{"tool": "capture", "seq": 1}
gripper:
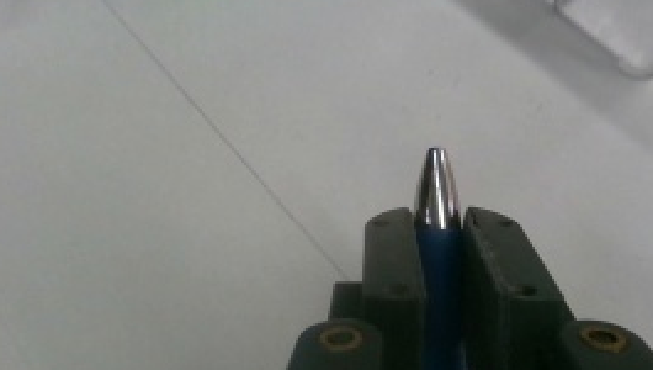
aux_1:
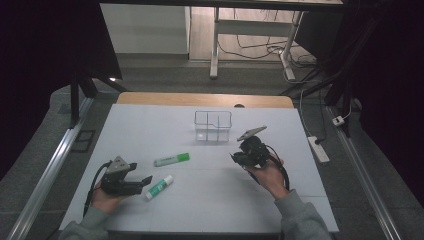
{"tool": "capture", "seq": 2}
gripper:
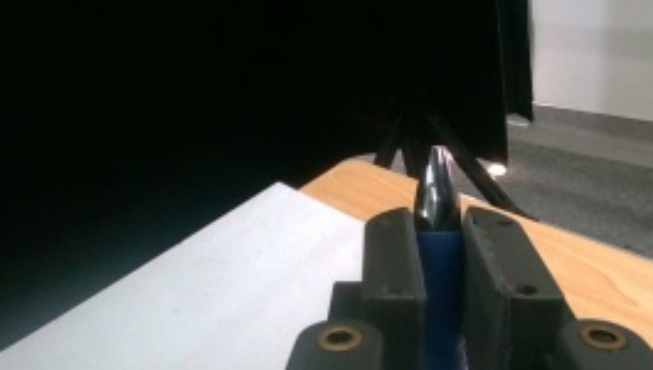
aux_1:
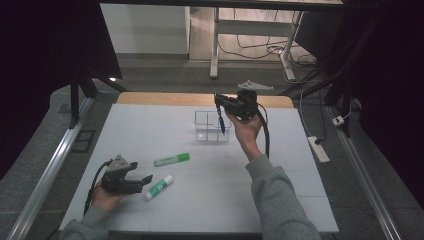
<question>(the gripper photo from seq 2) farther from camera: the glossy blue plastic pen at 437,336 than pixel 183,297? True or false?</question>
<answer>false</answer>
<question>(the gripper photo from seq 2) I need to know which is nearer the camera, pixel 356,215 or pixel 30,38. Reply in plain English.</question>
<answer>Pixel 356,215.</answer>
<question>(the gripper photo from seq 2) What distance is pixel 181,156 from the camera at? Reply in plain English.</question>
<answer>Around 1.236 m.</answer>
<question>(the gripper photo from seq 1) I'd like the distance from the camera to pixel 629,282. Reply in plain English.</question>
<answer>Looks like 0.151 m.</answer>
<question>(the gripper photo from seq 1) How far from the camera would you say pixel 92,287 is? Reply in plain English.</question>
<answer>I'd estimate 0.182 m.</answer>
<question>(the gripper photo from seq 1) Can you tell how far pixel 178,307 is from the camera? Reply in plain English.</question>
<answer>Roughly 0.174 m.</answer>
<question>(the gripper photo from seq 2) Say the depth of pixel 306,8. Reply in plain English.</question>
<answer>I'd estimate 1.337 m.</answer>
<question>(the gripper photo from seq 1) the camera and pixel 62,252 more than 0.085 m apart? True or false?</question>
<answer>true</answer>
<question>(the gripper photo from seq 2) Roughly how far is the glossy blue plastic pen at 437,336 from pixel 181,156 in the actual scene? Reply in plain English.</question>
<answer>1.191 m</answer>
